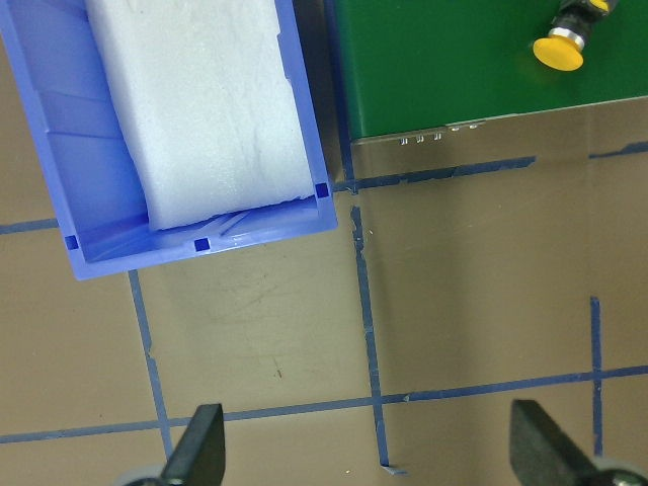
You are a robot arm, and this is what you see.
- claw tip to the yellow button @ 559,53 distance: 32.6 centimeters
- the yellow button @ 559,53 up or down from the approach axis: up
